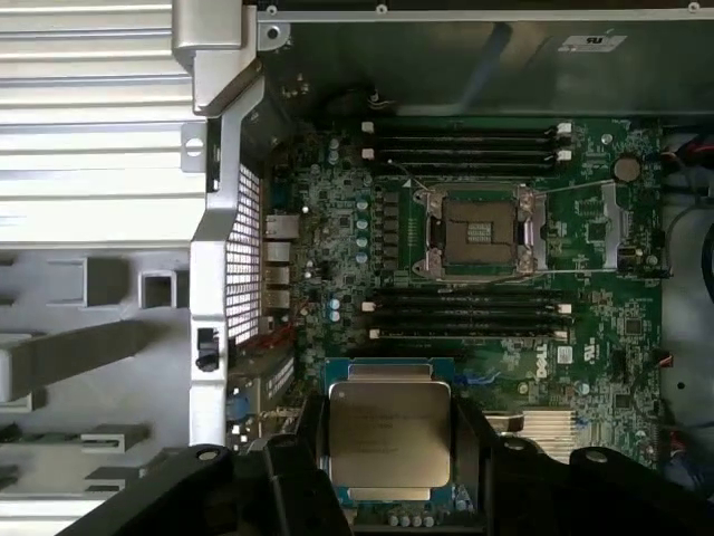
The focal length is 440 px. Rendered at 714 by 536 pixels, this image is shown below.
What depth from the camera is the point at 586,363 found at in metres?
0.345

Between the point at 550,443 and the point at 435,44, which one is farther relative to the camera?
the point at 550,443

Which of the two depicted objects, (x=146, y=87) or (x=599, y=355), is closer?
(x=599, y=355)

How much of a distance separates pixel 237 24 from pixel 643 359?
364mm

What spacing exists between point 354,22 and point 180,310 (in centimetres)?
26.4

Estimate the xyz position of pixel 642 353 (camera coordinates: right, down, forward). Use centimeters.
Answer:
(22.5, 6.3, 34.3)

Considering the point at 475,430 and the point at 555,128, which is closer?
the point at 475,430

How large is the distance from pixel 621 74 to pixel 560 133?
6.0cm

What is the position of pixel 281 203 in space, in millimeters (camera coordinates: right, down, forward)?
(-59, -54, 345)

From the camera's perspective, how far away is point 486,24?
20.2 cm

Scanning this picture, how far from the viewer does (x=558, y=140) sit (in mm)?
332

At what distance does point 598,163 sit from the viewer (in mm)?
345

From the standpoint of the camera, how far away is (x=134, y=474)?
355mm

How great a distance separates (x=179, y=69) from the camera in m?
0.366

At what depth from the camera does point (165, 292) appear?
1.138 feet

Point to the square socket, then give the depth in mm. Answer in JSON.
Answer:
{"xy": [480, 233], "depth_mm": 344}

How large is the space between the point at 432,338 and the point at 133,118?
30.6cm

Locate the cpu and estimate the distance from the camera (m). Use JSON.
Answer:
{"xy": [389, 439], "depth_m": 0.135}

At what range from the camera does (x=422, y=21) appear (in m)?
0.199
